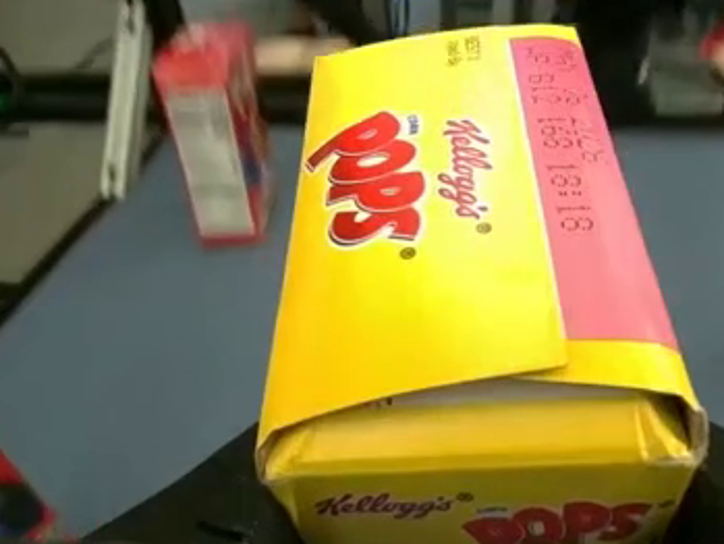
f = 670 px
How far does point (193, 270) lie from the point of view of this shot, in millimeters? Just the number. 449
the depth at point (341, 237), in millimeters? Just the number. 74
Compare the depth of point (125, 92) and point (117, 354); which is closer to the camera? point (117, 354)
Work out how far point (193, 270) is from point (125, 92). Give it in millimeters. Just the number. 187
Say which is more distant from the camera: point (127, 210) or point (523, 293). point (127, 210)
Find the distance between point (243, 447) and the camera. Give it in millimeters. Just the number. 79
